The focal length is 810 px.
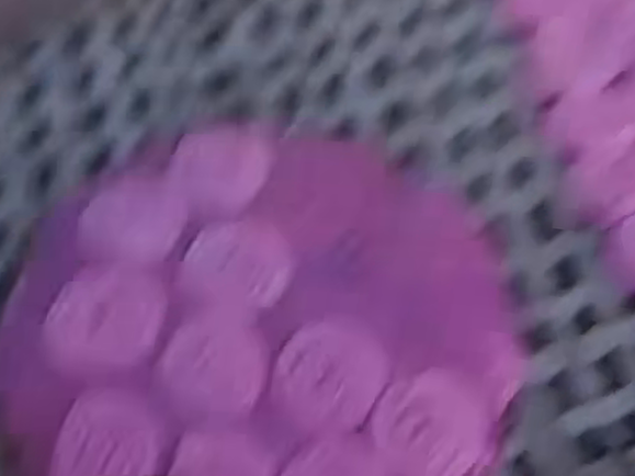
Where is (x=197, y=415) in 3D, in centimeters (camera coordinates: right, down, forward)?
(-8.0, 11.8, 53.2)

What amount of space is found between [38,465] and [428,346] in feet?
0.895

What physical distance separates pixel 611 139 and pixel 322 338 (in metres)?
0.281

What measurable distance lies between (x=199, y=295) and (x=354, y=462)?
0.161m

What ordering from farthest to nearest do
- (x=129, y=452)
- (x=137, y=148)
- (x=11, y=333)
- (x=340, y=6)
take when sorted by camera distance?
(x=340, y=6), (x=137, y=148), (x=11, y=333), (x=129, y=452)

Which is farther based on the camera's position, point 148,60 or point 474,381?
point 148,60

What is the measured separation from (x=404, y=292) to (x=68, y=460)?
0.254m

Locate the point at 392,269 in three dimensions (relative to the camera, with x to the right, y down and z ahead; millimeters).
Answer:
(53, 23, 579)

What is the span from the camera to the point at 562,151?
2.133ft

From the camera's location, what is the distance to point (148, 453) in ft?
1.704

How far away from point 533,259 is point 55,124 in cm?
40.8

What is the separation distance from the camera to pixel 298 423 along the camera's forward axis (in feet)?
1.739

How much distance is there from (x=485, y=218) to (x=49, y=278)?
1.089ft

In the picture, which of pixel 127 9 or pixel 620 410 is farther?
pixel 127 9

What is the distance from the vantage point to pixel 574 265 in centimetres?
61.3

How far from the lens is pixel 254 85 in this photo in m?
0.699

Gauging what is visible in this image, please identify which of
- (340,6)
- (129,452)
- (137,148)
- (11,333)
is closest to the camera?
(129,452)

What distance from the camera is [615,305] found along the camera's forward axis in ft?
1.956

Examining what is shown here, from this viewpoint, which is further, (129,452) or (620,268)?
(620,268)

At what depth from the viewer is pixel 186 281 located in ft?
1.901

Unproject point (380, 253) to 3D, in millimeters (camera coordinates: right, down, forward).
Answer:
(45, 12, 585)

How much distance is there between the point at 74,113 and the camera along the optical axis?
27.35 inches

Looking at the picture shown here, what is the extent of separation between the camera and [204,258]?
588mm
